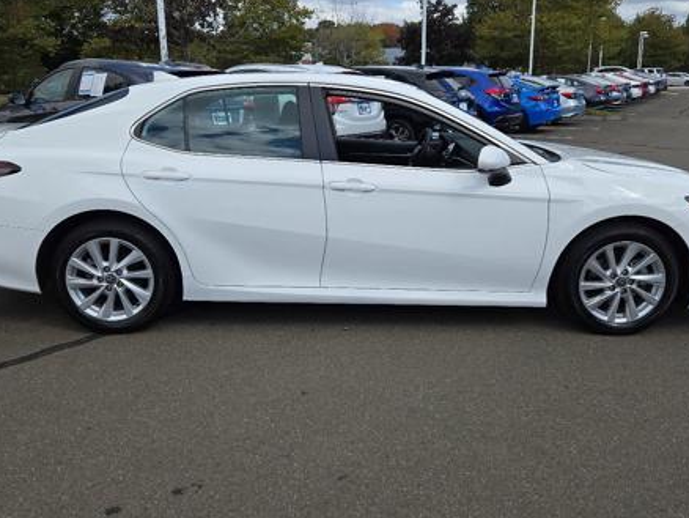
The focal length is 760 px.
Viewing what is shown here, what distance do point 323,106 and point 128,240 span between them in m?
1.39

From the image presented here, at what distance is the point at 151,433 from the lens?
3.38m

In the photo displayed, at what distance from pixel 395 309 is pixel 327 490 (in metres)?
2.20

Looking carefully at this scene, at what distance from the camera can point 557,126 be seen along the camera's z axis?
22.3 m

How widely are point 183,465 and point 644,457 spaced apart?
6.30 feet

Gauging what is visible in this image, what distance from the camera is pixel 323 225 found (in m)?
4.41

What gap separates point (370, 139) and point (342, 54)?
55.1m

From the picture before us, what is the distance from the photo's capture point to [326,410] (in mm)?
3612

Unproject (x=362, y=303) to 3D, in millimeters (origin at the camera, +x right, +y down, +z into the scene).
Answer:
(109, 263, 4570)

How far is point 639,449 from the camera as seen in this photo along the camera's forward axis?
328 cm

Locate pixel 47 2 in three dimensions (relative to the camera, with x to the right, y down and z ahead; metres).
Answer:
(-13.90, -12.03, 35.38)

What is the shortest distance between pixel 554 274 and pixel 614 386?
2.91 feet

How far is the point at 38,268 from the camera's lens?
4.56m

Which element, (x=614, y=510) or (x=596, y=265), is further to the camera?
(x=596, y=265)

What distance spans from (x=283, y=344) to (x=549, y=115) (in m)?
16.2

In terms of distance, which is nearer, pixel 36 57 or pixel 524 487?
pixel 524 487

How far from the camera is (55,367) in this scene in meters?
4.11

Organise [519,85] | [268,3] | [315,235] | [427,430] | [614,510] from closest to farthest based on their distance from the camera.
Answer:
[614,510], [427,430], [315,235], [519,85], [268,3]

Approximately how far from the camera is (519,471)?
3.09 m

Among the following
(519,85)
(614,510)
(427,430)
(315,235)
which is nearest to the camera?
(614,510)

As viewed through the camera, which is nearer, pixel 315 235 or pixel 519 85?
pixel 315 235

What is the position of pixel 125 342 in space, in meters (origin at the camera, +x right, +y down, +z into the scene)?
(-1.28, 0.49, 4.46)

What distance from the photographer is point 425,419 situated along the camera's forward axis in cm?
352
